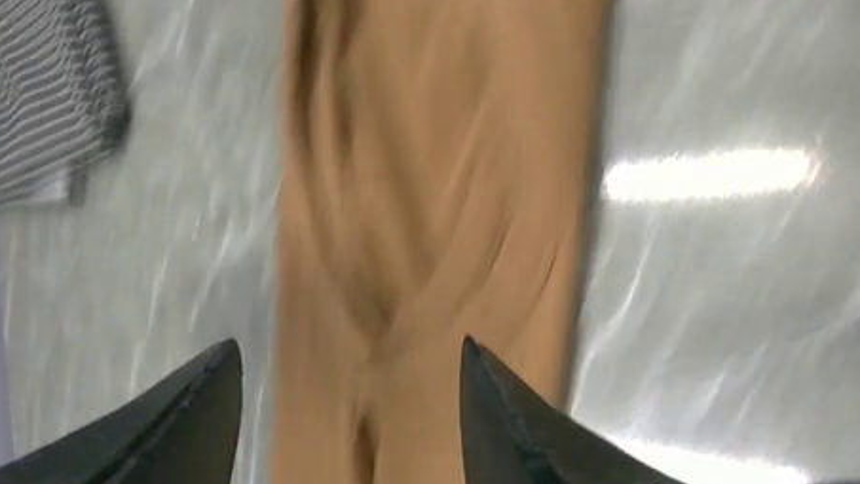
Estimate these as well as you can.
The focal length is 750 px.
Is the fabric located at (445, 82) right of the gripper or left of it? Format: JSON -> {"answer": "right"}
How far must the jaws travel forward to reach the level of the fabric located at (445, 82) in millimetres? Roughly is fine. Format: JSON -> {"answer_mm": 196}
